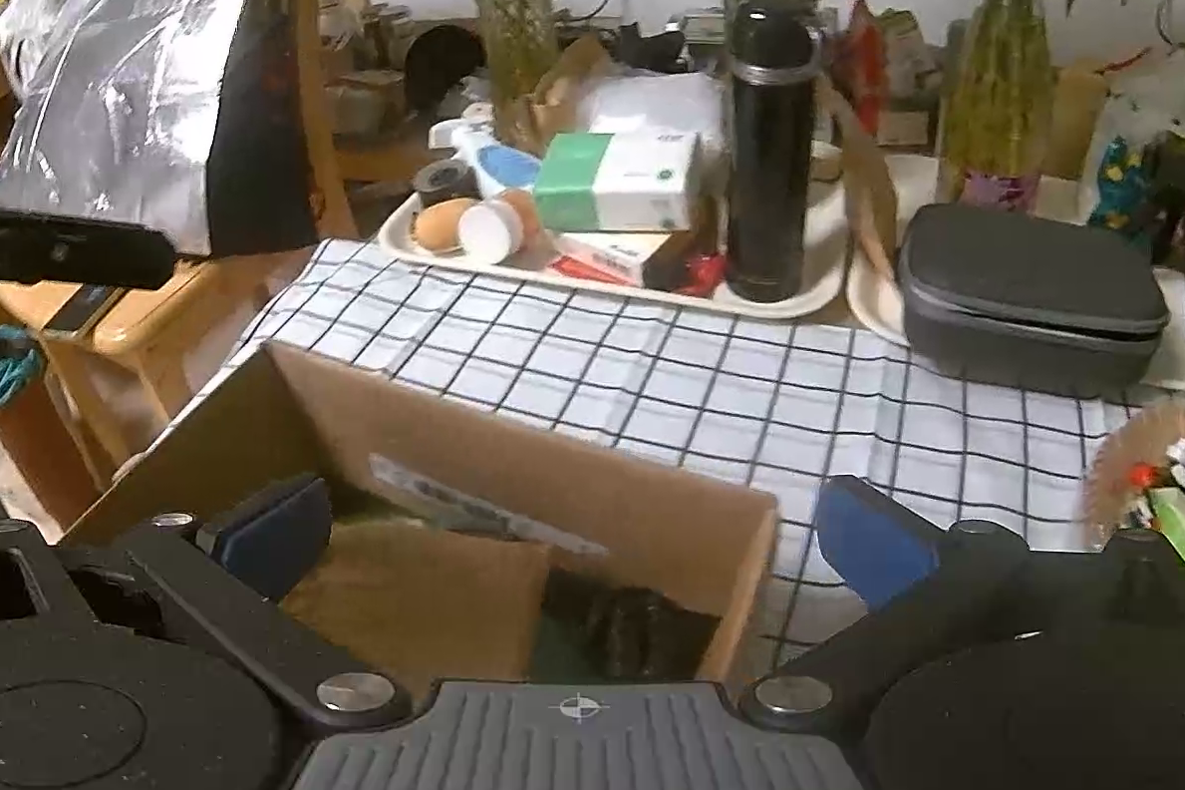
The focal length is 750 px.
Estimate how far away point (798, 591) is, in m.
0.390
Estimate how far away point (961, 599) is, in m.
0.070
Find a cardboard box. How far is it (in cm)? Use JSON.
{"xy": [618, 519], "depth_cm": 29.3}
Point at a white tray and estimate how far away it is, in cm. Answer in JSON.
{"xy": [391, 230], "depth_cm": 72.1}
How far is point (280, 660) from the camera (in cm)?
6.0
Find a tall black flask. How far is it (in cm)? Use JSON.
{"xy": [773, 50], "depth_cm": 47.4}
